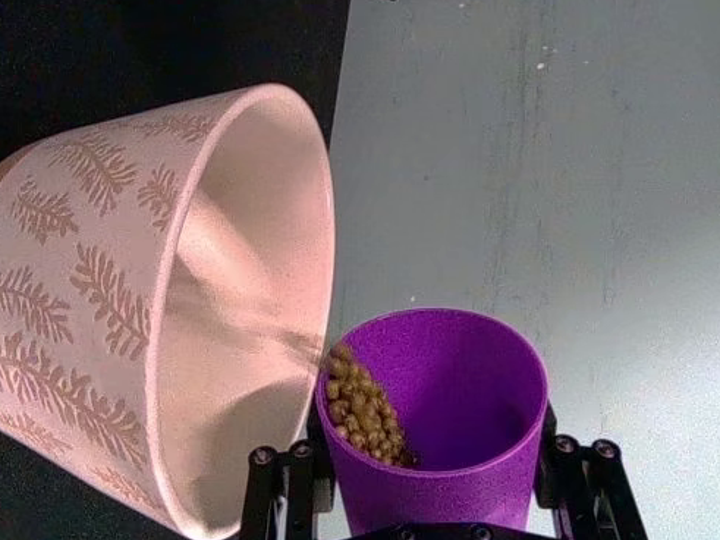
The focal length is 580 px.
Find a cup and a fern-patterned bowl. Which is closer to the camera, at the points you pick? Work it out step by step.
Cup: pixel (465, 383), depth ~ 16.1 cm
Fern-patterned bowl: pixel (135, 276), depth ~ 12.4 cm
Depths: 12.4 < 16.1
Closer to the camera: fern-patterned bowl
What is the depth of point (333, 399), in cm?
14.8
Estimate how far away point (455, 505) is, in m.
0.122
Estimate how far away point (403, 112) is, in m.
0.803
